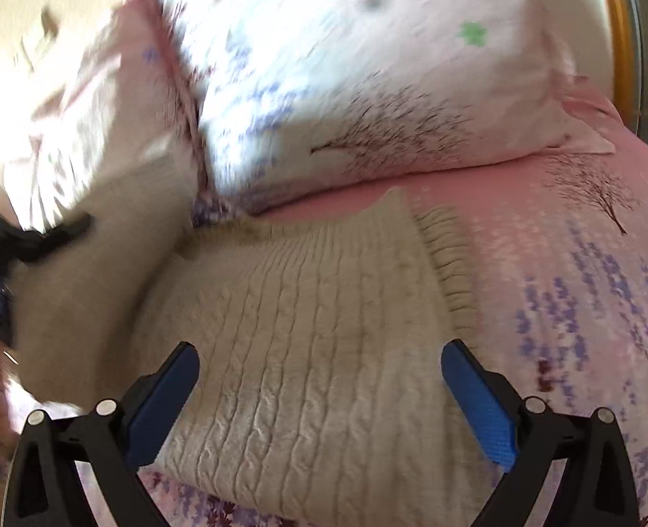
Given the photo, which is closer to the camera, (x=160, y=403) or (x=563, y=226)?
(x=160, y=403)

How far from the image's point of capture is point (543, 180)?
201 millimetres

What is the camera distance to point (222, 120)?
0.841ft

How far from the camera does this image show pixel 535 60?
0.539 feet

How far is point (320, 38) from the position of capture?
0.604ft

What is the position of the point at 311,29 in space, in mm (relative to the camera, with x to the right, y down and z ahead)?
(-10, -187, 181)

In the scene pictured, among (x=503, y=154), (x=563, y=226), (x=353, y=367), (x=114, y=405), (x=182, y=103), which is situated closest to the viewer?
(x=114, y=405)

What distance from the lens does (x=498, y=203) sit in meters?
0.21

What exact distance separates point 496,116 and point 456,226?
0.351 ft

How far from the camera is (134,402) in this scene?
65 millimetres

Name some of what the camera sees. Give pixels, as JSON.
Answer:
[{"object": "beige cable-knit sweater", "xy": [322, 333]}, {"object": "pink bedsheet", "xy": [610, 262]}]

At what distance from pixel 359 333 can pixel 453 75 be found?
0.661 feet

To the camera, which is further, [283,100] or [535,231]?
[283,100]

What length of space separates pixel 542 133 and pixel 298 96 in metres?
0.23

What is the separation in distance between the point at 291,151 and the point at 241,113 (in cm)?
6.3

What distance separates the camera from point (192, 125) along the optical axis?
0.904 ft

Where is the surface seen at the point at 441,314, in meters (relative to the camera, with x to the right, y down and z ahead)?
(0.062, 0.027, 0.146)

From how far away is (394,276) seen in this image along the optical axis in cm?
17.7
